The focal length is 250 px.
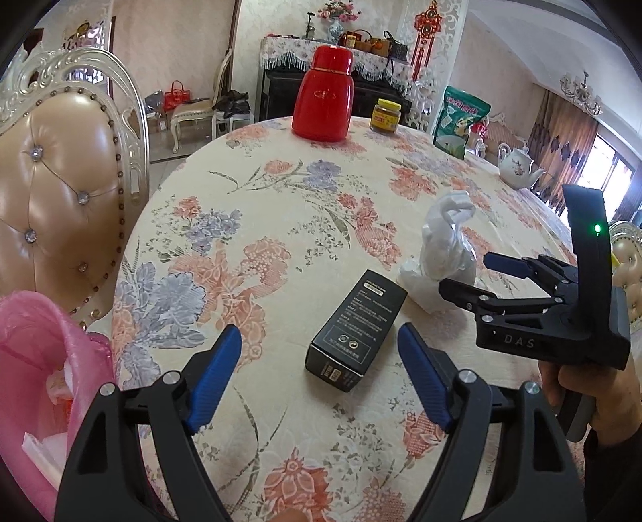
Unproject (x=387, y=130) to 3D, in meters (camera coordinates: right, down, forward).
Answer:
(0.210, -0.417, 0.673)

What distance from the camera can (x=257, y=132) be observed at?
1.681 ft

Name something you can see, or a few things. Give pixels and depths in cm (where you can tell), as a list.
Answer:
- pink bin bag (36,361)
- black box (355,330): 15.5 cm
- floral tablecloth (257,225): 27.3 cm

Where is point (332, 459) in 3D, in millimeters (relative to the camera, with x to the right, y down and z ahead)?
(8, 128, 125)

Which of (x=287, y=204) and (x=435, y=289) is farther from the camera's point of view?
(x=287, y=204)

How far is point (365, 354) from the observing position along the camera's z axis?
144mm

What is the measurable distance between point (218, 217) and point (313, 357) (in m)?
0.20

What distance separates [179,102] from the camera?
2456 mm

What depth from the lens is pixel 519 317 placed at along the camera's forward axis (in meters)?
0.11

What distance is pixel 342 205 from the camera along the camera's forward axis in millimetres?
332

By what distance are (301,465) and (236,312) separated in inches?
5.03

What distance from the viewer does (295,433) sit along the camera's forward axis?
135 millimetres

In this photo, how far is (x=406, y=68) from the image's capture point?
1.94 metres

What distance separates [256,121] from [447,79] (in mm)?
1910

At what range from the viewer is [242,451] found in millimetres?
119

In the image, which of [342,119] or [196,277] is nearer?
[196,277]

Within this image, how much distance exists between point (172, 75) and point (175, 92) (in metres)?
0.31

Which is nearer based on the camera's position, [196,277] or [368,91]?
[196,277]
